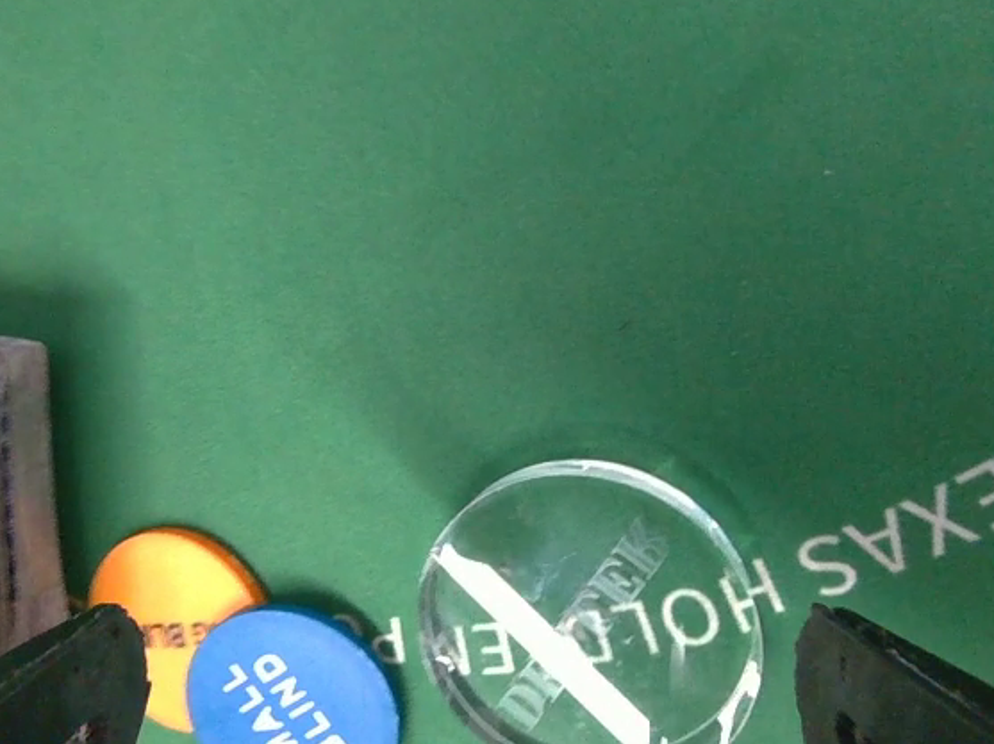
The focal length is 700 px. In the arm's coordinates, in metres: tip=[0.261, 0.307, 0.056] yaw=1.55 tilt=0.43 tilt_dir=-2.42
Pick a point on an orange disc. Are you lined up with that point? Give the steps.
Orange disc: pixel (159, 603)
Going straight down, the gripper lands at: (531, 556)
Offset right in the image ~ -0.086 m
Offset up in the image ~ -0.020 m
Image right, in the arm's axes = (cos(yaw), sin(yaw)) = (cos(1.55), sin(1.55)) = (0.021, 1.000)
Image up, in the arm's axes = (-sin(yaw), cos(yaw)) = (-1.000, 0.021)
Move = offset right * image right + offset up * image up = -0.086 * (0.021, 1.000) + (-0.020) * (-1.000, 0.021) = (0.018, -0.086) m
Target = tip + move = (0.261, 0.307) + (0.018, -0.086) = (0.279, 0.221) m
Distance to move = sqrt(0.018**2 + (-0.086)**2) = 0.088 m
Lined up (within 0.02 m)? 0.088 >= 0.02, so no
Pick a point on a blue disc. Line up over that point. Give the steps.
Blue disc: pixel (295, 723)
Going straight down, the gripper lands at: (531, 556)
Offset right in the image ~ -0.050 m
Offset up in the image ~ -0.041 m
Image right, in the arm's axes = (cos(yaw), sin(yaw)) = (cos(1.55), sin(1.55)) = (0.021, 1.000)
Image up, in the arm's axes = (-sin(yaw), cos(yaw)) = (-1.000, 0.021)
Move = offset right * image right + offset up * image up = -0.050 * (0.021, 1.000) + (-0.041) * (-1.000, 0.021) = (0.040, -0.051) m
Target = tip + move = (0.261, 0.307) + (0.040, -0.051) = (0.301, 0.256) m
Distance to move = sqrt(0.040**2 + (-0.051)**2) = 0.065 m
Lined up before moving (within 0.02 m)? 0.065 >= 0.02, so no
